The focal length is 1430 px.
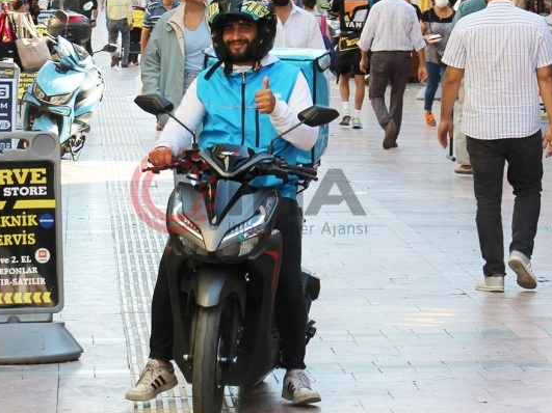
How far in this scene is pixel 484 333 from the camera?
743 cm

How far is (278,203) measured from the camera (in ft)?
18.8

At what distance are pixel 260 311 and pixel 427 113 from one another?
1215 centimetres

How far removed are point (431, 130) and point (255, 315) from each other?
12102mm

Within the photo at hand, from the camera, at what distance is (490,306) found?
318 inches

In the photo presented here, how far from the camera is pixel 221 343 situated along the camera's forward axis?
18.6 feet

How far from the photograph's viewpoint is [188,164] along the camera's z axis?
5.66 meters

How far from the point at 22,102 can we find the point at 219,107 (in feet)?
31.3

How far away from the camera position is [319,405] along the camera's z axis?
6084 millimetres

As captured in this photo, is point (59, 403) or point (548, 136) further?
point (548, 136)

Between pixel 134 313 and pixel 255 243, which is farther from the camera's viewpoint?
pixel 134 313

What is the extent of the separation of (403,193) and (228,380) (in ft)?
22.6

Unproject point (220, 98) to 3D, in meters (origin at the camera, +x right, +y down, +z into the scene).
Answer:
(-0.23, -0.46, 5.97)

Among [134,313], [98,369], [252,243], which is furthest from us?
[134,313]

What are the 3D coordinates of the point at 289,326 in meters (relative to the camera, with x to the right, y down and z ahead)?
(0.06, 0.51, 6.02)

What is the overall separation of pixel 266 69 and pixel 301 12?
4.54 meters

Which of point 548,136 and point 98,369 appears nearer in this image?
point 98,369

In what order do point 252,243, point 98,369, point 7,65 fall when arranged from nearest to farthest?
point 252,243 → point 98,369 → point 7,65

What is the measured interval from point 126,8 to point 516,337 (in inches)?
866

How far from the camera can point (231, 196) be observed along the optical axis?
5.66 meters

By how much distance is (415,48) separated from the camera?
618 inches

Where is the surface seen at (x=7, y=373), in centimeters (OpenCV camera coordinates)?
(-123, 77, 655)

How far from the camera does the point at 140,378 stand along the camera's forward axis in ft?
19.8
